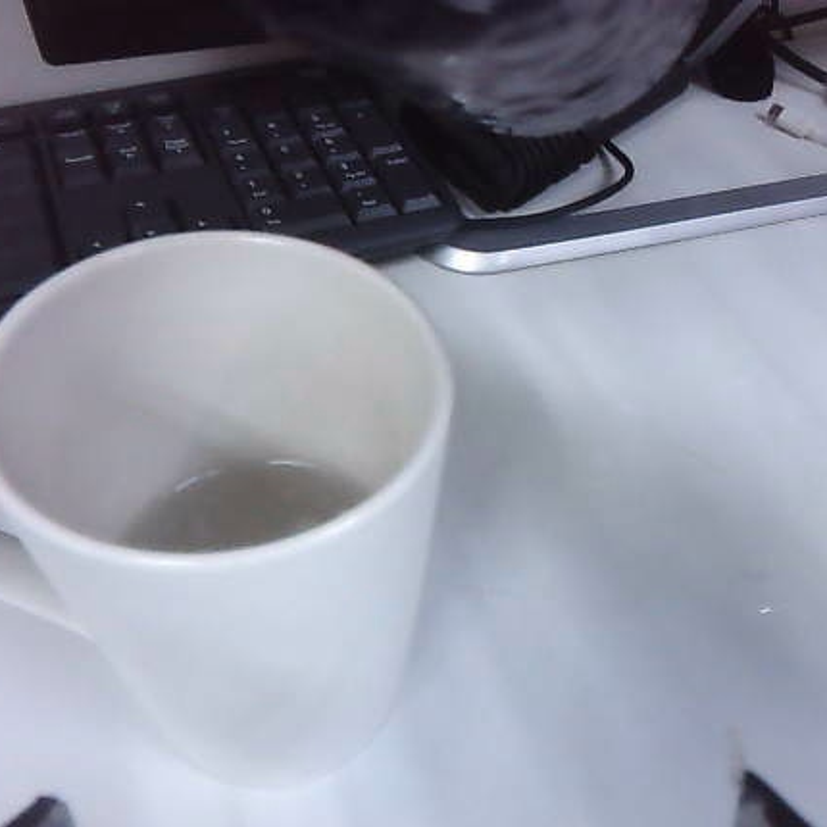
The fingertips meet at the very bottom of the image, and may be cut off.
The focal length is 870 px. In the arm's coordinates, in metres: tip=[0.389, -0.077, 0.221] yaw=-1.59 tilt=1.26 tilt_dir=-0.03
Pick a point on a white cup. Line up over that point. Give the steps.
White cup: pixel (216, 502)
Spot straight below the gripper: below the picture
Error right in the picture ≈ -0.057 m
Error up in the picture ≈ 0.110 m
Picture right, in the arm's axes = (cos(yaw), sin(yaw)) = (cos(-1.59), sin(-1.59)) = (-0.019, -1.000)
Picture up, in the arm's axes = (-sin(yaw), cos(yaw)) = (1.000, -0.019)
Move = error right × picture right + error up × picture up = -0.057 × (-0.019, -1.000) + 0.110 × (1.000, -0.019) = (0.111, 0.055) m
Target = tip + move = (0.389, -0.077) + (0.111, 0.055) = (0.500, -0.022) m
Length of the move = √(0.111² + 0.055²) = 0.124 m
Lined up before moving (within 0.02 m)? 0.124 ≥ 0.02, so no
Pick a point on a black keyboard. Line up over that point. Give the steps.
Black keyboard: pixel (100, 193)
Spot straight below the gripper: below the picture
Error right in the picture ≈ -0.135 m
Error up in the picture ≈ 0.261 m
Picture right, in the arm's axes = (cos(yaw), sin(yaw)) = (cos(-1.59), sin(-1.59)) = (-0.019, -1.000)
Picture up, in the arm's axes = (-sin(yaw), cos(yaw)) = (1.000, -0.019)
Move = error right × picture right + error up × picture up = -0.135 × (-0.019, -1.000) + 0.261 × (1.000, -0.019) = (0.264, 0.130) m
Target = tip + move = (0.389, -0.077) + (0.264, 0.130) = (0.653, 0.053) m
Length of the move = √(0.264² + 0.130²) = 0.294 m
Lined up before moving (within 0.02 m)? 0.294 ≥ 0.02, so no
